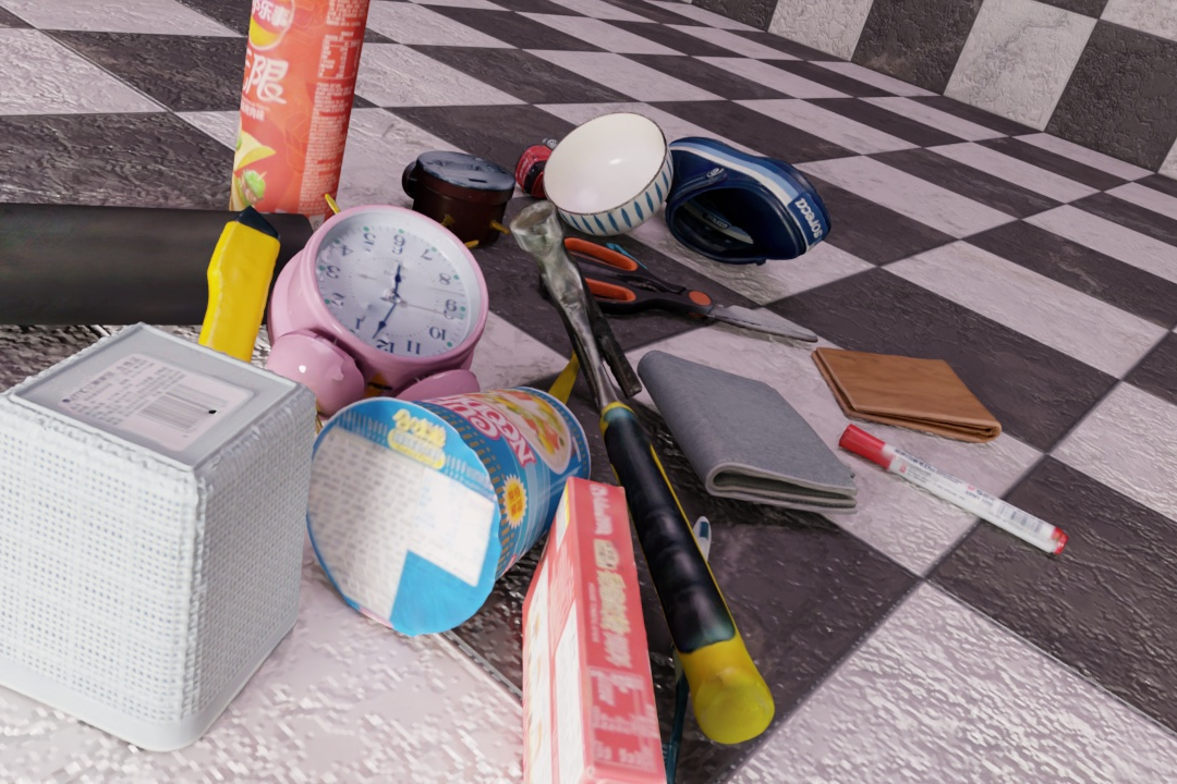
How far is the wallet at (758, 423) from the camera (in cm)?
59.6
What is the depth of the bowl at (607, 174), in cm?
90.0
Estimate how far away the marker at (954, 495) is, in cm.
62.9
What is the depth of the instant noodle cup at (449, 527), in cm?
44.4
